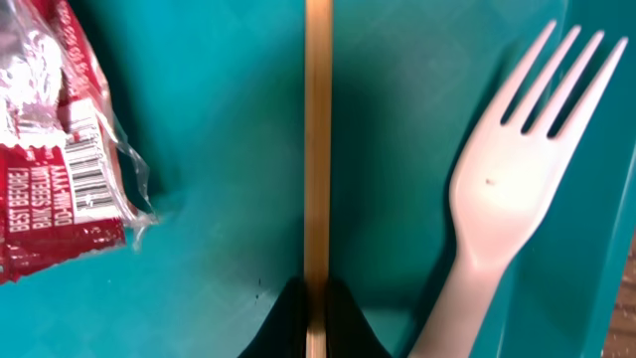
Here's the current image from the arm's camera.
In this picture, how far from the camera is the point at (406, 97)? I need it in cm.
Depth: 8.7 centimeters.

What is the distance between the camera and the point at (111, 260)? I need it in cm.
It's roughly 10.5 centimeters from the lens.

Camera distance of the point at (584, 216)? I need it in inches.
It's 3.2 inches away.

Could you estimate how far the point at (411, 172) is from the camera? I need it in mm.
Close to 90 millimeters.

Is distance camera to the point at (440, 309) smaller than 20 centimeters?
yes

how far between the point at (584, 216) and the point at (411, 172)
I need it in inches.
Straight line: 1.7 inches.

